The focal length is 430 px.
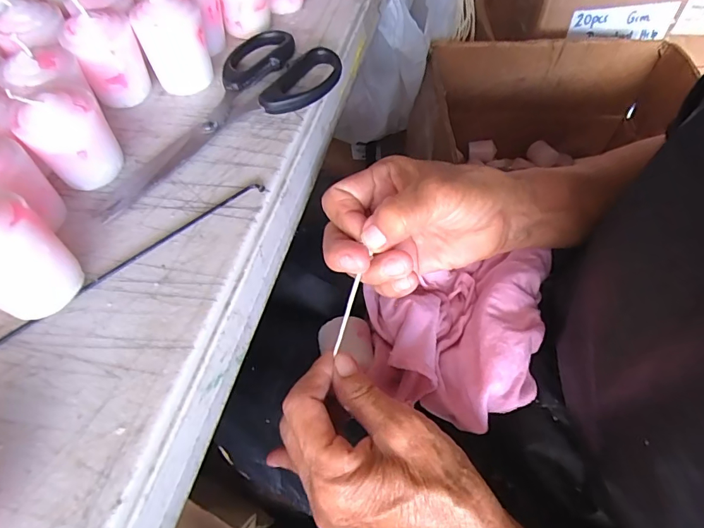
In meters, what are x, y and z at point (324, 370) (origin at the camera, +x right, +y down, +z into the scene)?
(-0.015, 0.056, 0.227)

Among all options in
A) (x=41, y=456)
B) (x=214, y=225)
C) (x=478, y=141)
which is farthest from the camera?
(x=478, y=141)

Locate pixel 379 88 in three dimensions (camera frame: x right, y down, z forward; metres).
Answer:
(0.038, -0.242, 0.590)

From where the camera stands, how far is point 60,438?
16.3 cm

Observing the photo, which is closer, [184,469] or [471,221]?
[184,469]

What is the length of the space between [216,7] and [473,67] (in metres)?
0.466

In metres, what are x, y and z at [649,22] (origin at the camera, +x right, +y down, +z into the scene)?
(0.447, -0.363, 0.643)

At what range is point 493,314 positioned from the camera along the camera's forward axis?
0.905ft

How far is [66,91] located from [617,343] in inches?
11.09

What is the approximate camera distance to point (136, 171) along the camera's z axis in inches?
9.41

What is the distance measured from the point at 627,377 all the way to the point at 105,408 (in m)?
0.206

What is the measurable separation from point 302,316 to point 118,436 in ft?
0.667

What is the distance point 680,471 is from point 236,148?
244 mm

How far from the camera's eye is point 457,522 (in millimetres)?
184

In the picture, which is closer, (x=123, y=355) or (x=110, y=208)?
(x=123, y=355)

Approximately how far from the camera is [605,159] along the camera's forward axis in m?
0.305

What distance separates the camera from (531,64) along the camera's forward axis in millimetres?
643

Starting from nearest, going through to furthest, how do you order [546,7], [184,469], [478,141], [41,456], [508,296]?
[41,456], [184,469], [508,296], [546,7], [478,141]

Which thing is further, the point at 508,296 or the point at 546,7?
the point at 546,7

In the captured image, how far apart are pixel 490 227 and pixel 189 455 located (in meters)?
0.194

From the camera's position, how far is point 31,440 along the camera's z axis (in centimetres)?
16.2

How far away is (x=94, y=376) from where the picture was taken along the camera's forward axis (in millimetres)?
176

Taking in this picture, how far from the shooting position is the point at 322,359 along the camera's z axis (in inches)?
9.25
